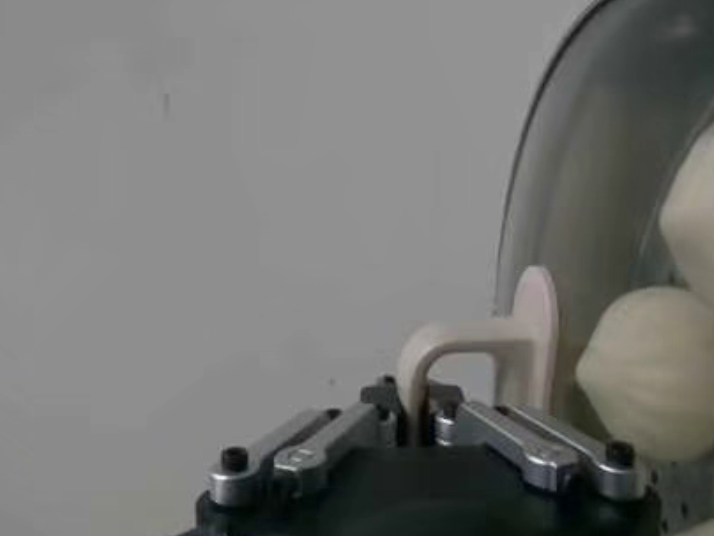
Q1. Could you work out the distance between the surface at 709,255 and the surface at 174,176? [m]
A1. 0.395 metres

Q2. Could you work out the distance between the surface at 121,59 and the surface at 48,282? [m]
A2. 0.191 metres

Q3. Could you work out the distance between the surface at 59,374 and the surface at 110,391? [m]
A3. 0.045 metres

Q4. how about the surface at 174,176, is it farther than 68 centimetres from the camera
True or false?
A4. false

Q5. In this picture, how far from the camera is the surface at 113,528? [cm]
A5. 51.7 centimetres

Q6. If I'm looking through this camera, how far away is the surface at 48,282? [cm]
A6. 48.8 centimetres

